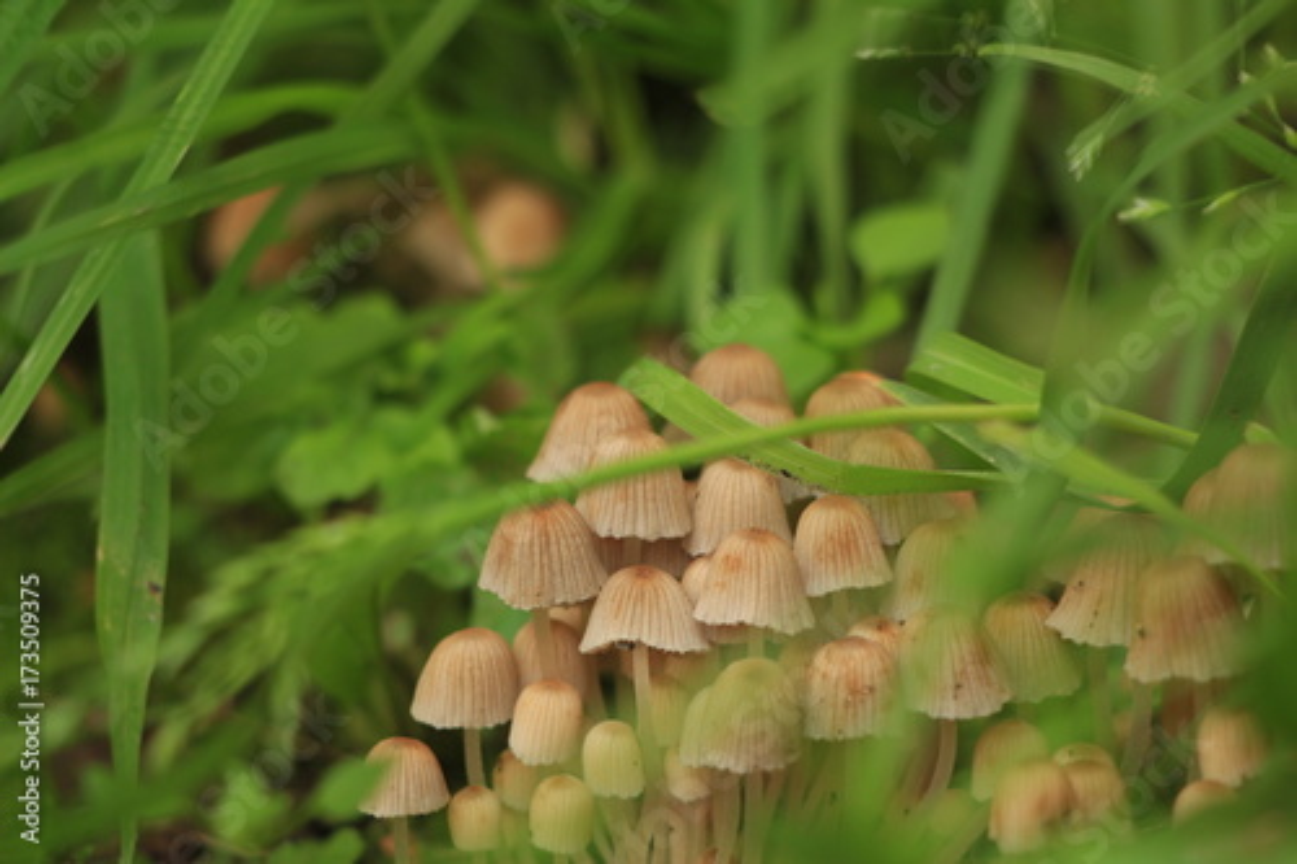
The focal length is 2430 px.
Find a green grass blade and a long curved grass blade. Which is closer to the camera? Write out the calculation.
Green grass blade: pixel (133, 502), depth ≈ 22.5 cm
Long curved grass blade: pixel (789, 452), depth ≈ 20.3 cm
Compare the depths: 20.3 < 22.5
Closer to the camera: long curved grass blade
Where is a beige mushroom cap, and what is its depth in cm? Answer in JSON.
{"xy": [644, 613], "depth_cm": 19.8}
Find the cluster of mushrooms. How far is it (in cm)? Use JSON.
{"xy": [823, 649], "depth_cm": 19.6}
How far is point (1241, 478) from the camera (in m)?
0.19
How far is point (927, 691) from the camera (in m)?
0.19
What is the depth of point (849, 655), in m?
0.19
